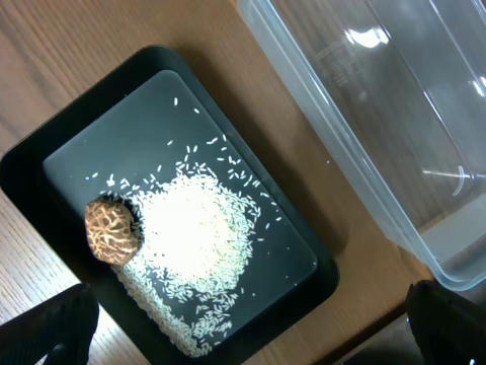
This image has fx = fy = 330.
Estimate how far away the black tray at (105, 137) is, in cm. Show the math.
Physical size ≈ 28.5 cm
Edge pixels: (75, 101), (262, 346)
Size in pixels = √((262 - 75)² + (346 - 101)²) = 308 px
Distance from the camera = focal length × physical size / size in pixels = 330 × 28.5 / 308 = 30.5 cm
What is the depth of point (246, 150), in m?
0.318
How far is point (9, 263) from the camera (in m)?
0.316
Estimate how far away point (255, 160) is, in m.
0.317
